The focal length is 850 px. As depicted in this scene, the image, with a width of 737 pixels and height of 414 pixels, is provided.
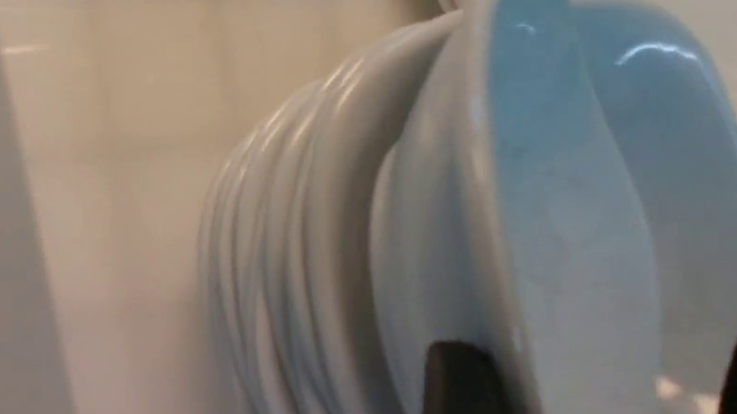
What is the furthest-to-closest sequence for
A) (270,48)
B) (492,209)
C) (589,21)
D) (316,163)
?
(270,48)
(589,21)
(316,163)
(492,209)

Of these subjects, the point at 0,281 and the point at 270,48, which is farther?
the point at 270,48

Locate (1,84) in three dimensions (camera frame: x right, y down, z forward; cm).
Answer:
(-10.3, -3.4, 23.2)

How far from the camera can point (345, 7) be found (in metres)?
0.290

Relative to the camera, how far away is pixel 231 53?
0.267 metres

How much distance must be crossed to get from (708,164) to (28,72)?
0.593 ft

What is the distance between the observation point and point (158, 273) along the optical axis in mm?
248

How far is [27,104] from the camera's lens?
23.5cm

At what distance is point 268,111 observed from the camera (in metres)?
0.270

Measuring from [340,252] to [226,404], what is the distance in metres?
0.111

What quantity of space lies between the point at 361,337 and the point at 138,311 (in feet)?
0.350

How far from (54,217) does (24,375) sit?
4.4 cm

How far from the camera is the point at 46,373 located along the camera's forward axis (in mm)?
229

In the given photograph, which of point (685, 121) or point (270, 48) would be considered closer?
point (685, 121)

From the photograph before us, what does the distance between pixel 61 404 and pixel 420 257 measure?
0.141 meters

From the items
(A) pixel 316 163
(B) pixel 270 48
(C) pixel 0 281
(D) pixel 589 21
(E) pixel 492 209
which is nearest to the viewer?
(E) pixel 492 209

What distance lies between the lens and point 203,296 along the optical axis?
0.807 ft

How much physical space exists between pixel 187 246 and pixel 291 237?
0.298 feet

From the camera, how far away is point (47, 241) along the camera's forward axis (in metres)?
0.233

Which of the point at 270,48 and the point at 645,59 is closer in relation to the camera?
the point at 645,59

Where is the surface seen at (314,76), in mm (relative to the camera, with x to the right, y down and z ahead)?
(-18, -43, 281)

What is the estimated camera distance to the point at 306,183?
0.547 ft

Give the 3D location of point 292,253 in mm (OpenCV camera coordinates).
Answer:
(-15, 9, 170)
